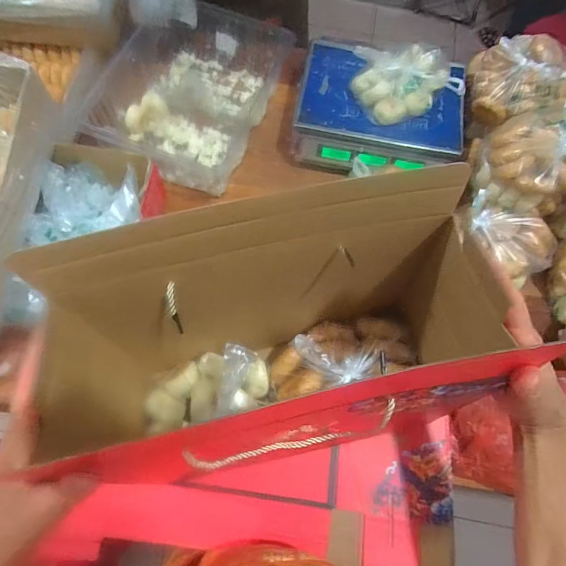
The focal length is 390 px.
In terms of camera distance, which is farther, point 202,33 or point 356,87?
point 202,33

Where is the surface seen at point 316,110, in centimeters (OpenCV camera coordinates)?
(6.6, -34.4, 77.6)

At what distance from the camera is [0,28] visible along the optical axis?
794mm

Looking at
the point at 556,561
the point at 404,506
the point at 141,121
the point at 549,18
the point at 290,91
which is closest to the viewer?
the point at 556,561

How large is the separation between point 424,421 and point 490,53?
74.6cm

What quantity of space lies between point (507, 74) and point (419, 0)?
158.4cm

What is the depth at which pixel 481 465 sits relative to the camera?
0.62 meters

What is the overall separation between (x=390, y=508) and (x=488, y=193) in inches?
21.96

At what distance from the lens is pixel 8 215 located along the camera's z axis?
1.914 ft

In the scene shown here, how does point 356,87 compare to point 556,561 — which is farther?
point 356,87

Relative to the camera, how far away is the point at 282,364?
0.48 metres

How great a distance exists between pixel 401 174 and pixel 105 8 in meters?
0.83

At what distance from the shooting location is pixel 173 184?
80.5cm

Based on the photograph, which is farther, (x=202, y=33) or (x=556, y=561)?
(x=202, y=33)

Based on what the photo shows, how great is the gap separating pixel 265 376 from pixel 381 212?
25.9cm

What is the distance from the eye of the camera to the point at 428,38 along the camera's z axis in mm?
2050

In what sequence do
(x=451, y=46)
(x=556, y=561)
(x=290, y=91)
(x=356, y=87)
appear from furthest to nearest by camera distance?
(x=451, y=46), (x=290, y=91), (x=356, y=87), (x=556, y=561)

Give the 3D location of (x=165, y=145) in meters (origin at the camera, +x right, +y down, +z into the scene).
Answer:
(-0.255, -0.300, 0.847)

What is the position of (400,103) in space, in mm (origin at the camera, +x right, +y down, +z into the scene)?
(223, -342, 742)

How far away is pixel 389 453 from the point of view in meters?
0.49

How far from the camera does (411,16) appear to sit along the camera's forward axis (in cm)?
201.3

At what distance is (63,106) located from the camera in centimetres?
80.1

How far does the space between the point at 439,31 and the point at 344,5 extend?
51.4 centimetres
